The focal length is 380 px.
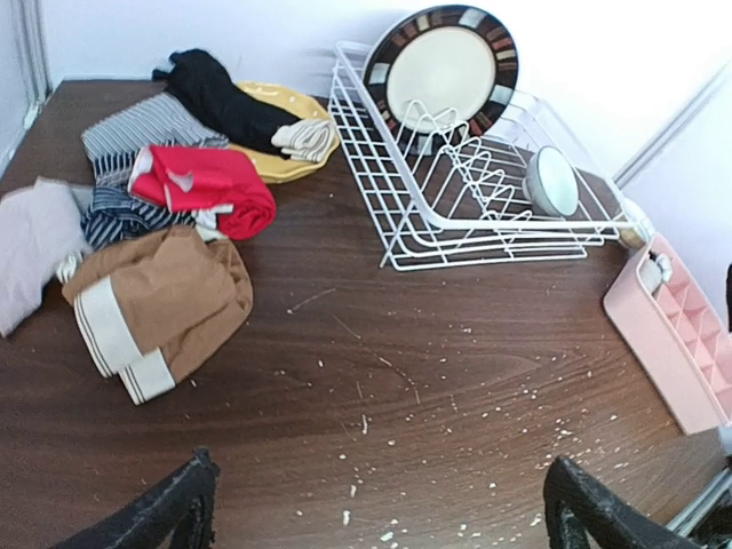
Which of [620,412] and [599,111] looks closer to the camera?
[620,412]

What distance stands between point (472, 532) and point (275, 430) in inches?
7.66

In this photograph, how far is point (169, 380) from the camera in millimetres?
259

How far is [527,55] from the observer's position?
0.526m

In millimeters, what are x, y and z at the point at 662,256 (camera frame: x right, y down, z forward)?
(506, -50, 552)

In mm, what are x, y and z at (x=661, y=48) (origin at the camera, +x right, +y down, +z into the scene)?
(557, -463, 511)

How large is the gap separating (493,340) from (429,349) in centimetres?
8.5

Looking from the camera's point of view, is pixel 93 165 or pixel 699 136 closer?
pixel 93 165

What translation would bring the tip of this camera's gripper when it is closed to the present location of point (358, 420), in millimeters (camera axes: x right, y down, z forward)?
(-16, 60, 214)

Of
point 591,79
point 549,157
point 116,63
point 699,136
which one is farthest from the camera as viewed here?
point 699,136

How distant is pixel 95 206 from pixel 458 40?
1.418ft

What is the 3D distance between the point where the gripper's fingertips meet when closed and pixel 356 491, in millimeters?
213

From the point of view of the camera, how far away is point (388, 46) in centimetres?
37.8

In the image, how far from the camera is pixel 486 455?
33.0 centimetres

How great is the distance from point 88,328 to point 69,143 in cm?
27.4

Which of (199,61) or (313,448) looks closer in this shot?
(313,448)

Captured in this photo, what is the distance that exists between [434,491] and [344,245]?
0.255 m

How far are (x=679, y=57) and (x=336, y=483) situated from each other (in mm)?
939

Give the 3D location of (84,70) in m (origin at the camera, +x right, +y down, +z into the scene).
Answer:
(-0.419, -0.307, 0.380)

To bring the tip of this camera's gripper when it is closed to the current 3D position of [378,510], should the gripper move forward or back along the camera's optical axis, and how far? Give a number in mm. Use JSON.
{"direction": "forward", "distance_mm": 178}

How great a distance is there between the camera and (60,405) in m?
0.217

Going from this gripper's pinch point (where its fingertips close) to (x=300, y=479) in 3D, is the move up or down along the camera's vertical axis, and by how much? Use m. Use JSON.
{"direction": "down", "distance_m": 0.096}

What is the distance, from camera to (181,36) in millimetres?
398

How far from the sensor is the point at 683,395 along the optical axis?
1.448ft

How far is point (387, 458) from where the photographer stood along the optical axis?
0.298 meters

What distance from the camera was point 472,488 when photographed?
0.308 m

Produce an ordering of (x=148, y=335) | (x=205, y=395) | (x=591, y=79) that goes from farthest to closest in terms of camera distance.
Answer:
(x=591, y=79)
(x=205, y=395)
(x=148, y=335)
